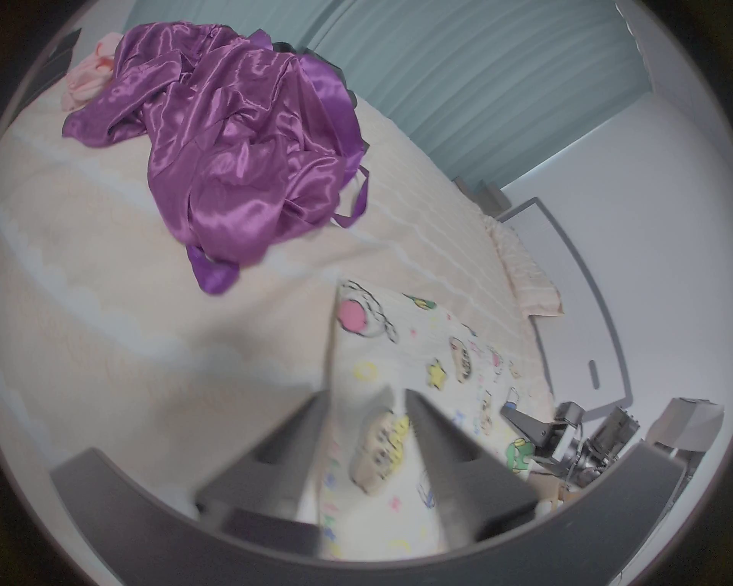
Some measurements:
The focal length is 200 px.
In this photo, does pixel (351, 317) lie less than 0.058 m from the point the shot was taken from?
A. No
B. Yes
A.
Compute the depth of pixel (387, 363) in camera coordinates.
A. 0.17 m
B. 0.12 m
B.
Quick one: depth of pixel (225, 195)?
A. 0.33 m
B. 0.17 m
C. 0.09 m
C.
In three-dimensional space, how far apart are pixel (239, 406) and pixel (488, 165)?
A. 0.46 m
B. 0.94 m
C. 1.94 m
C.
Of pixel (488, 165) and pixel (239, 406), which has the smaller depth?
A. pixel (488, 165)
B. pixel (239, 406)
B.
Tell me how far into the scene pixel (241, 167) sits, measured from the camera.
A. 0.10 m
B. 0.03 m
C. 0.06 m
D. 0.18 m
A.
